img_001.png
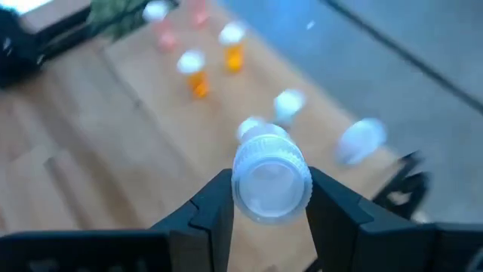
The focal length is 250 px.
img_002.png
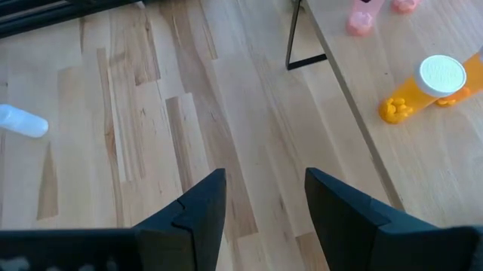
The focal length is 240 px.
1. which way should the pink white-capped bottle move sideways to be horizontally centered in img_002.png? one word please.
left
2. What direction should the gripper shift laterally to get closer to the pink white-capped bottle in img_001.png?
left
